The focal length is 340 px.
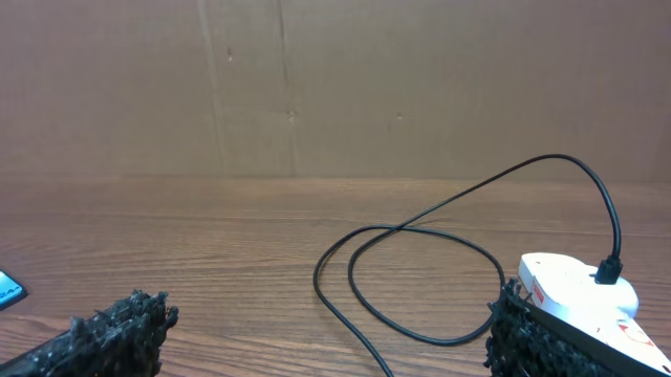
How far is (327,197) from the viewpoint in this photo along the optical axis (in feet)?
1.885

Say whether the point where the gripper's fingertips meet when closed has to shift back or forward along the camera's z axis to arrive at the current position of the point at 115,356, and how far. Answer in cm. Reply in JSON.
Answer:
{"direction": "back", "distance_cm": 2.1}

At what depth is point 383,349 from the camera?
301 millimetres

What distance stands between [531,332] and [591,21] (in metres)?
0.593

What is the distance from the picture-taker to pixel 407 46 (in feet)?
1.778

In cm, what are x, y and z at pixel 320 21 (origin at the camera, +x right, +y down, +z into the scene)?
(-2.0, -26.8, 54.7)

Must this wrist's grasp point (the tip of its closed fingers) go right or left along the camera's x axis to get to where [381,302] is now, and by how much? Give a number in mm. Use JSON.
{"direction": "right", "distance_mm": 51}

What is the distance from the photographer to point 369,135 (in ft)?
2.003

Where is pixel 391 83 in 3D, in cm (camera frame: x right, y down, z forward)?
(9.9, -17.4, 56.9)

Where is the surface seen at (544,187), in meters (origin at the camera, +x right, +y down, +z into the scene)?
(0.355, 0.001, 0.565)

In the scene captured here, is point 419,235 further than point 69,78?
No

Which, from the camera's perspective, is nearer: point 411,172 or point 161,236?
point 161,236

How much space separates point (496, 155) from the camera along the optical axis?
1.935ft

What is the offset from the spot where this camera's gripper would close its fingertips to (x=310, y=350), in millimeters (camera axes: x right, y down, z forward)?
(-19, 111, 209)

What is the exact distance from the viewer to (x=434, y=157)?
60.9 cm

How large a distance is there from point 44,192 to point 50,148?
0.122m

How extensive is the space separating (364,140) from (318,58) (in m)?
0.163

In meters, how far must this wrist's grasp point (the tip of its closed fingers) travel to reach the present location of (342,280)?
0.299

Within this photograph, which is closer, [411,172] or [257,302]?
[257,302]

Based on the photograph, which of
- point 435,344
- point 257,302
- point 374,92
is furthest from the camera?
point 374,92

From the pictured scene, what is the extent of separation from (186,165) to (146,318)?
0.664 meters

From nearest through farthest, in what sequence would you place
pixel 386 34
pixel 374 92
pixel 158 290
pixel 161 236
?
pixel 158 290 → pixel 161 236 → pixel 386 34 → pixel 374 92

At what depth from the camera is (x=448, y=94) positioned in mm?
562

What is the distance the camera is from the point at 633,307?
26.5 centimetres

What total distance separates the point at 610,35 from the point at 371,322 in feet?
1.756

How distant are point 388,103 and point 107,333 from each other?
56.0 cm

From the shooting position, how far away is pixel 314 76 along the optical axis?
585 mm
